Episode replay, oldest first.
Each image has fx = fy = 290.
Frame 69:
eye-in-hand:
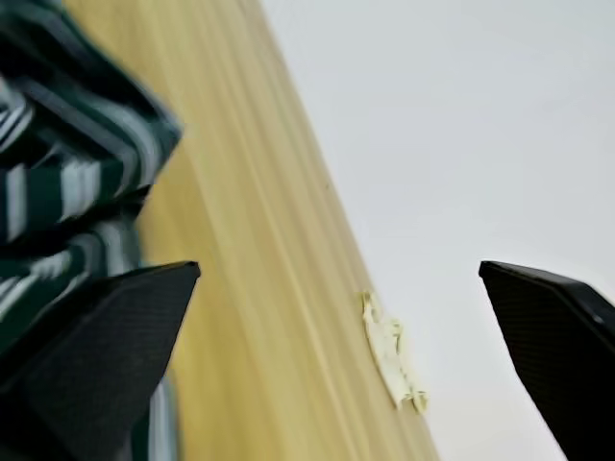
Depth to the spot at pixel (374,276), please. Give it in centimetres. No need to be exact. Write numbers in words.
seventy-two centimetres
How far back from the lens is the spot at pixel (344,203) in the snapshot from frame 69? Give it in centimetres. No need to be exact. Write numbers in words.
seventy-seven centimetres
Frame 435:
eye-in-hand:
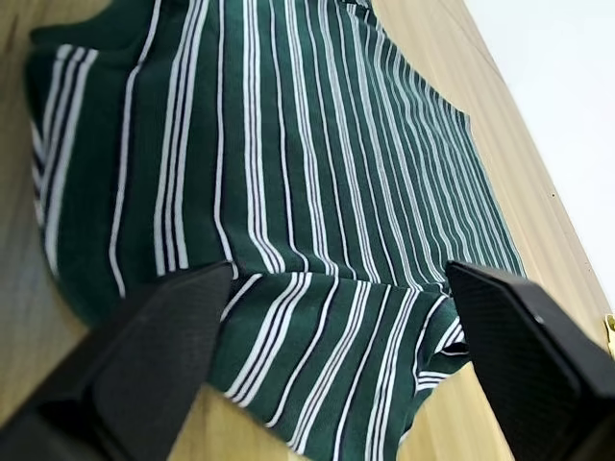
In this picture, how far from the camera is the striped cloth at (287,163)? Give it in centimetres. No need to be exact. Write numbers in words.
sixteen centimetres
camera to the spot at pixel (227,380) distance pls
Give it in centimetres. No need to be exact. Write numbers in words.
eleven centimetres
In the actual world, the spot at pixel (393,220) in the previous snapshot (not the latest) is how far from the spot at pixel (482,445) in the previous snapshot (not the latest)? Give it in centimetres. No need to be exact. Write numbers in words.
fifty-one centimetres
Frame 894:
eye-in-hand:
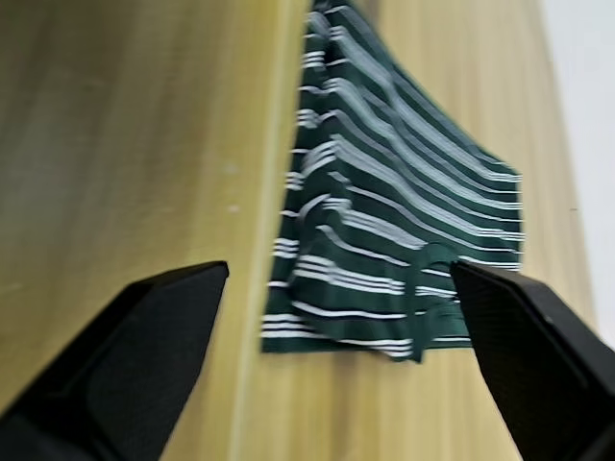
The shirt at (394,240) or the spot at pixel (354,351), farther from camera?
the shirt at (394,240)
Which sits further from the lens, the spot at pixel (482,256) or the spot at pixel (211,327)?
the spot at pixel (482,256)
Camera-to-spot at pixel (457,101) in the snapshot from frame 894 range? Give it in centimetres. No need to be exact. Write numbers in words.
thirty-four centimetres
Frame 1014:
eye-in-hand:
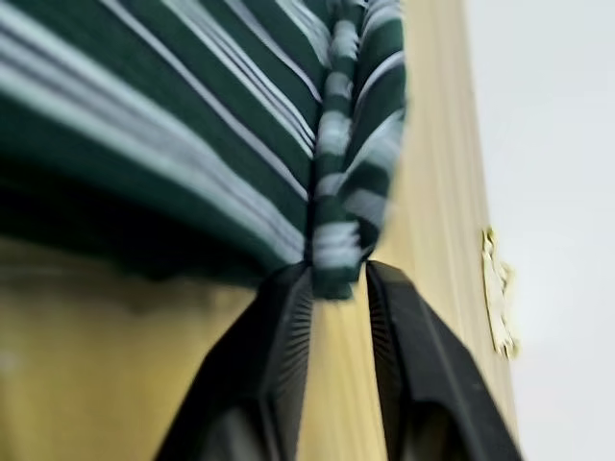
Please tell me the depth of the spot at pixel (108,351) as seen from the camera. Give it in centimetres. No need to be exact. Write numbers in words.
eight centimetres
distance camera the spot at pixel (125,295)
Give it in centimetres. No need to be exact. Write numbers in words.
eight centimetres
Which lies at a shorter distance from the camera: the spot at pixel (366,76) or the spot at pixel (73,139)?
the spot at pixel (73,139)
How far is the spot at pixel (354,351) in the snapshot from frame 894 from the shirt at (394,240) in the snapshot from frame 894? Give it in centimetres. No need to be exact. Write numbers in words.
nine centimetres
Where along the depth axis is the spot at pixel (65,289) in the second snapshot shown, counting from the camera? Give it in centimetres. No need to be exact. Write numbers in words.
nine centimetres
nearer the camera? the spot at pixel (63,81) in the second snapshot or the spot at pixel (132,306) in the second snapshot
the spot at pixel (132,306) in the second snapshot
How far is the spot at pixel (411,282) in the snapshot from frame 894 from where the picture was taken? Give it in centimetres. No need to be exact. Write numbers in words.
twenty-three centimetres
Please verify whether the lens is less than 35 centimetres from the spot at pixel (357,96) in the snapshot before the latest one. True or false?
true
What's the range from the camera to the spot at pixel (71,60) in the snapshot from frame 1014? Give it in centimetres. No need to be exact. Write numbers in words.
eight centimetres
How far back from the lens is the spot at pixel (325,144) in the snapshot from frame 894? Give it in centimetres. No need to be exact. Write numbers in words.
eighteen centimetres
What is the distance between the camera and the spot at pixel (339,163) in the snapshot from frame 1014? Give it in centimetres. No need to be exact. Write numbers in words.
twelve centimetres
